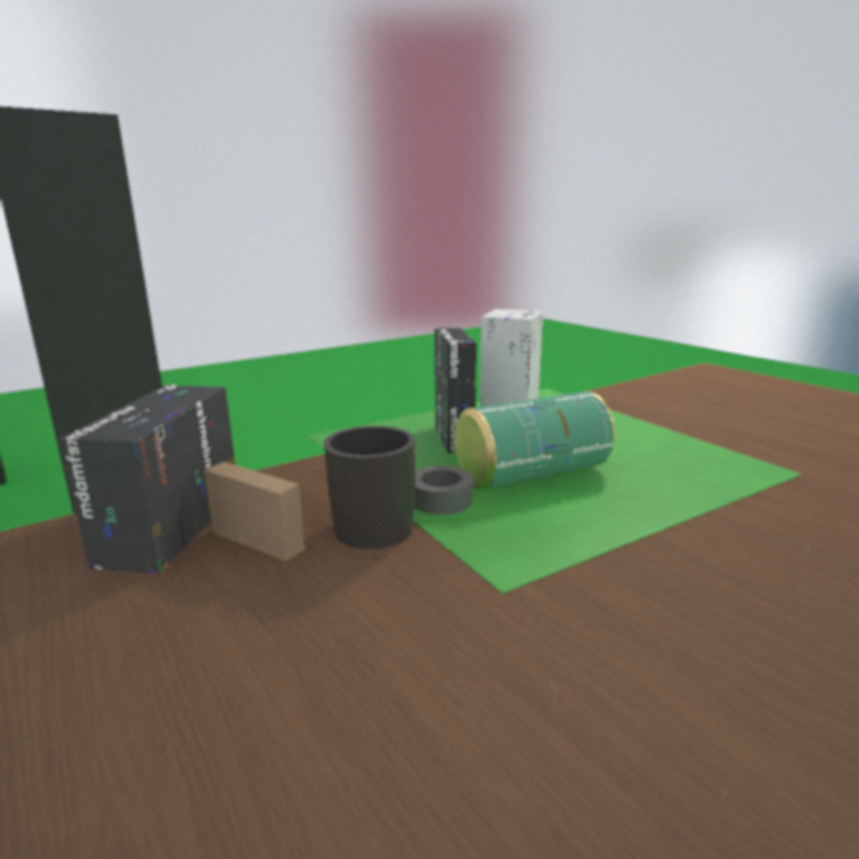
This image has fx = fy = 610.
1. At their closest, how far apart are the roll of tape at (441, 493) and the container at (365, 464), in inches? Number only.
0.5
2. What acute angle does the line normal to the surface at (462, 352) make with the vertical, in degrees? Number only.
89
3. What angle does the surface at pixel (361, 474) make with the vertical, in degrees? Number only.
1
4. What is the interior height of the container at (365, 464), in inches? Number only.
2.4
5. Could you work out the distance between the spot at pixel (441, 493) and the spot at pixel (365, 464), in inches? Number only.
3.3
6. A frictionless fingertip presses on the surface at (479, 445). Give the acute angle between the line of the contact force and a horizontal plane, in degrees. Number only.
1
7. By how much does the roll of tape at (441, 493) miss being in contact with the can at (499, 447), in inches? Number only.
0.3
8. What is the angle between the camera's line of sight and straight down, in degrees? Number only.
70
